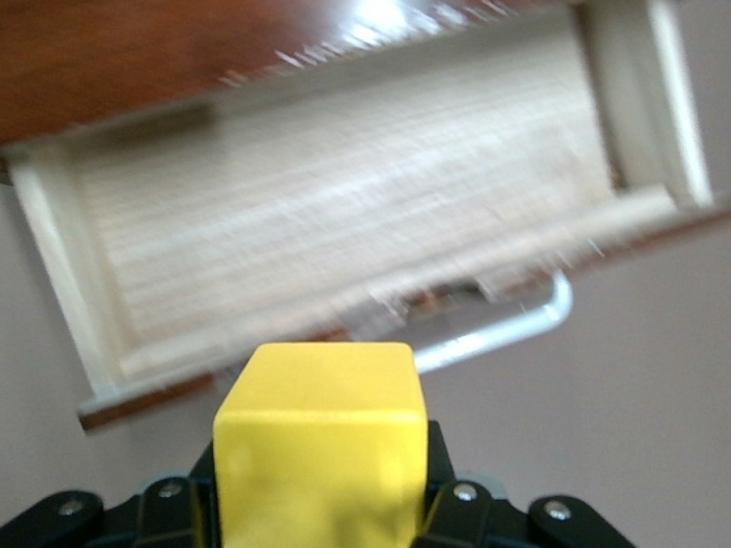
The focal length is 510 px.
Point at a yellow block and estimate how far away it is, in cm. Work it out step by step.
Position in the image: (319, 425)
Edges: (215, 459), (425, 459)
Size in the image = 425 - 215 = 210 px
Actual size ≈ 4.9 cm
Distance = focal length * actual size / size in the image = 510 * 4.9 / 210 = 11.9 cm
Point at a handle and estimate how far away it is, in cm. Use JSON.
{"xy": [540, 319], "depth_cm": 27.9}
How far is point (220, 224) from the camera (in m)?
0.28
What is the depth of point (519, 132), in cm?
30.0
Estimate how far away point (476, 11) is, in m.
0.20
